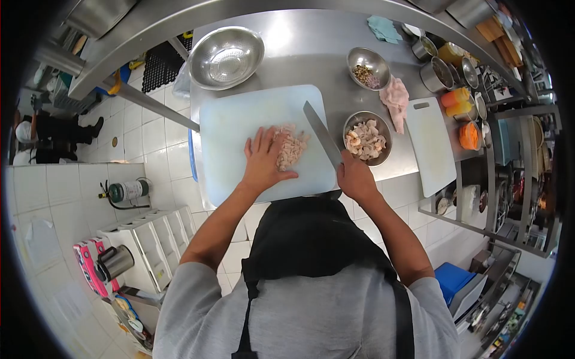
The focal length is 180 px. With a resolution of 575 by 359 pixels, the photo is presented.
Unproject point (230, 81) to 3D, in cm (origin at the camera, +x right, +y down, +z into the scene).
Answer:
(-17.7, -29.7, 50.8)

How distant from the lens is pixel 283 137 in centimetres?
50.9

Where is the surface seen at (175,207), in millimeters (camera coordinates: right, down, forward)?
(-930, 268, 1335)

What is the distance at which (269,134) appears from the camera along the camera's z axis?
50.6 centimetres

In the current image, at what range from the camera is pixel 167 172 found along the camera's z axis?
1.320 meters

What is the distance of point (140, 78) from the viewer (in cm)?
123.1

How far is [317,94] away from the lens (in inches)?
20.88

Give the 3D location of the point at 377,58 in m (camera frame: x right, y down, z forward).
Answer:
(0.320, -0.412, 0.493)

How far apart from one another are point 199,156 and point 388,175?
637 mm

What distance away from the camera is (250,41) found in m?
0.462

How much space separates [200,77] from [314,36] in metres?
1.475

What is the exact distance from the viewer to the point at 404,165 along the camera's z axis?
581 millimetres

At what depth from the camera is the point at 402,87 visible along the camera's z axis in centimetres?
54.1

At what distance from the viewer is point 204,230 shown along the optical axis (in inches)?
14.68

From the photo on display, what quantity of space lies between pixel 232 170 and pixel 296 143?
0.200 metres
